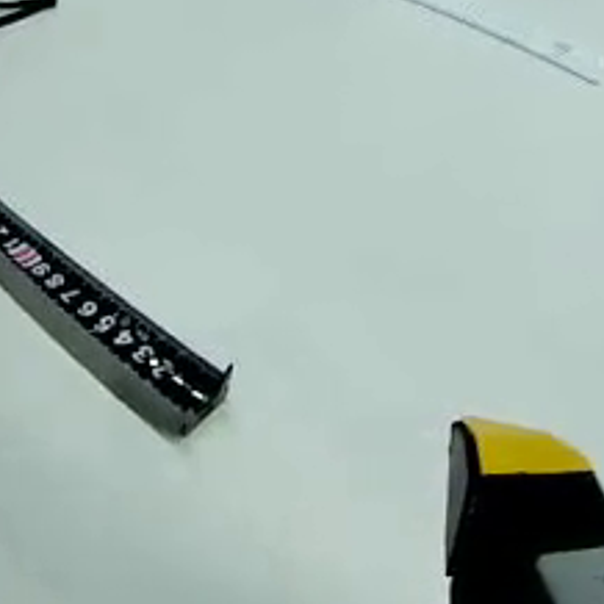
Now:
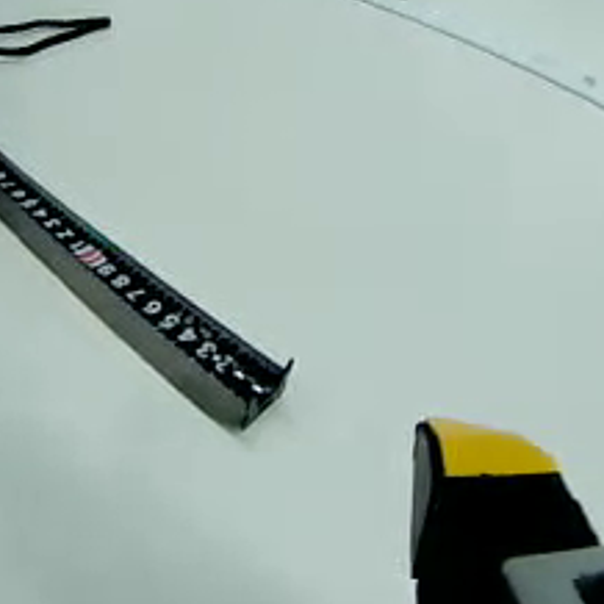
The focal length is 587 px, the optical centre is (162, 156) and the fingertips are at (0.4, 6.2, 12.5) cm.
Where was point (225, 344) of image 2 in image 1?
[163, 347]
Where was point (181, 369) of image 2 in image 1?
[116, 375]
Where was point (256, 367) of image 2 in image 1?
[195, 372]
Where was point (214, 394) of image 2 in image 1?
[151, 401]
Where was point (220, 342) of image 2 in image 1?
[157, 345]
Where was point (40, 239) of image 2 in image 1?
out of view
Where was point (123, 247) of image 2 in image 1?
[57, 245]
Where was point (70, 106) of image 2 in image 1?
[15, 92]
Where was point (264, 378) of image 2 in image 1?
[204, 383]
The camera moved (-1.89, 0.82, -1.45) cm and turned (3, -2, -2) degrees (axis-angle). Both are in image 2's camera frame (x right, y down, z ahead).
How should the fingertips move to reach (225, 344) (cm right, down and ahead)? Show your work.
Match in image 1: (163, 347)
Lens distortion: small
Without the rotation = (163, 347) rotated by (-3, 2, 2) degrees = (176, 382)
Shift in x = 176 − 225 = -49 px
Pixels from centre = 176 − 162 = 14 px
Depth = (focal length × move right − pixels from centre × move ahead) ÷ shift = (587 × (-1.89) − 14 × (-1.45)) ÷ (-49) = (-1109.43 − (-20.3)) ÷ (-49) = -1089.13 ÷ (-49) = 22.2 cm
Right of the camera ≈ 2.5 cm
Down from the camera ≈ 7.4 cm
Offset = (right, down, depth) − fingertips = (2.5, 7.4, 22.2) − (0.4, 6.2, 12.5) = (2.1, 1.2, 9.7) cm
Between the fingers? no
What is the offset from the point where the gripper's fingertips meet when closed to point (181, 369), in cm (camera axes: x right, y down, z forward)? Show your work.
Match in image 1: (116, 375)
Lens distortion: small
Without the rotation = (116, 375) rotated by (-3, 2, 2) degrees = (128, 409)
Shift in x = 128 − 181 = -53 px
Pixels from centre = 128 − 162 = -34 px
Depth = (focal length × move right − pixels from centre × move ahead) ÷ shift = (587 × (-1.89) − (-34) × (-1.45)) ÷ (-53) = (-1109.43 − 49.3) ÷ (-53) = -1158.73 ÷ (-53) = 21.9 cm
Right of the camera ≈ 0.8 cm
Down from the camera ≈ 8.3 cm
Offset = (right, down, depth) − fingertips = (0.8, 8.3, 21.9) − (0.4, 6.2, 12.5) = (0.4, 2.1, 9.4) cm
Between the fingers? no
